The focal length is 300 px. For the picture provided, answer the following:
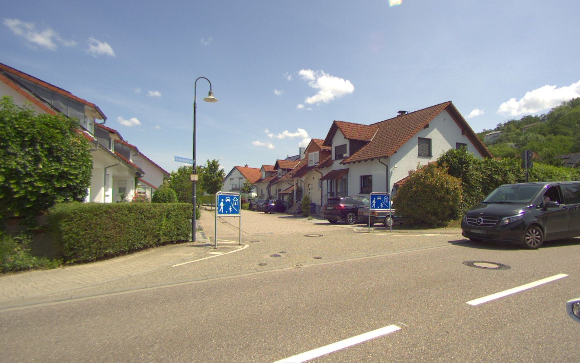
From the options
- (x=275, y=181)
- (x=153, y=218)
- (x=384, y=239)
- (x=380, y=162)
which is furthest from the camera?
(x=275, y=181)

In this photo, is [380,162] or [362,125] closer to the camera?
[380,162]

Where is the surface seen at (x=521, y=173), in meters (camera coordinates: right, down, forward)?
(13.57, -0.57, 17.59)

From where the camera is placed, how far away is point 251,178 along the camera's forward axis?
59988 mm

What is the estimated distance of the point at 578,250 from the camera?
7.33 m

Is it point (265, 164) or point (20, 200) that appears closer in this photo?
point (20, 200)

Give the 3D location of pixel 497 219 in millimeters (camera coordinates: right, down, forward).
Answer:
(5909, 994, 8556)

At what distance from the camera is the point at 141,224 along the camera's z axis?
304 inches

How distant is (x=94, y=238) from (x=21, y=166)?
6.53ft

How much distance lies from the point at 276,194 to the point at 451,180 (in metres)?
33.3

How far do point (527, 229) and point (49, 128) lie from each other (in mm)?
12014

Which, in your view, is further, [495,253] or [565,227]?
[565,227]

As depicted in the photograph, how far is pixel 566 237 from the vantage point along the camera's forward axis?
9635mm

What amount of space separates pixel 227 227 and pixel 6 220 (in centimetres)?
956

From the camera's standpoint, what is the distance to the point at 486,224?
8.66 meters

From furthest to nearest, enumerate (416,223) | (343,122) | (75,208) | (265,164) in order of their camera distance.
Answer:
1. (265,164)
2. (343,122)
3. (416,223)
4. (75,208)

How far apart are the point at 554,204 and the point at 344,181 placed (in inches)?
651

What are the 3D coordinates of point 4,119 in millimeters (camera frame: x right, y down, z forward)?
(-5986, -1288, 6197)

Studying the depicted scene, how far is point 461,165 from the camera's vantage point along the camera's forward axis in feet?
47.5

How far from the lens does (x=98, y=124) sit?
18.1m

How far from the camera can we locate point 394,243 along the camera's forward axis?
8828 mm

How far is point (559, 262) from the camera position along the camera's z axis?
612cm

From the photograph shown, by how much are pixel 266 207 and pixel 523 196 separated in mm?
25690
